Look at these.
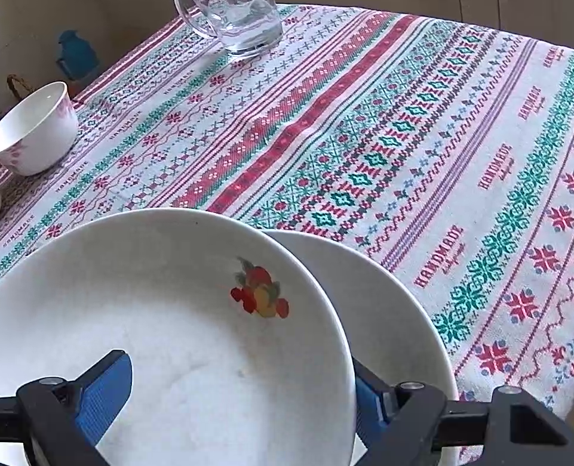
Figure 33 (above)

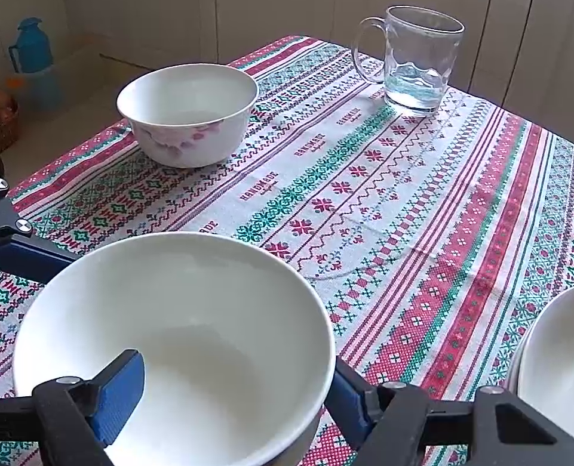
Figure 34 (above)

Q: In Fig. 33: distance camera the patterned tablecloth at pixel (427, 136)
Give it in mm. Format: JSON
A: {"value_mm": 263}
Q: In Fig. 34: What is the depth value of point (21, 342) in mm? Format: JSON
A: {"value_mm": 123}
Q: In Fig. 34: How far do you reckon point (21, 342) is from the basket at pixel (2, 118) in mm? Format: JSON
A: {"value_mm": 1423}
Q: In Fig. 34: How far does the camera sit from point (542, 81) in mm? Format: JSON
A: {"value_mm": 803}
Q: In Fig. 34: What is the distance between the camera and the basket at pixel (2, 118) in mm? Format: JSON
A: {"value_mm": 1203}
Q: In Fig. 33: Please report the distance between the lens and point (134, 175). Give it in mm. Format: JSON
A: {"value_mm": 331}
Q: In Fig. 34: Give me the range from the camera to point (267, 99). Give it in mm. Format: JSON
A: {"value_mm": 431}
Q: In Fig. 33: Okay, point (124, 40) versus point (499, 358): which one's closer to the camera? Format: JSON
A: {"value": "point (499, 358)"}
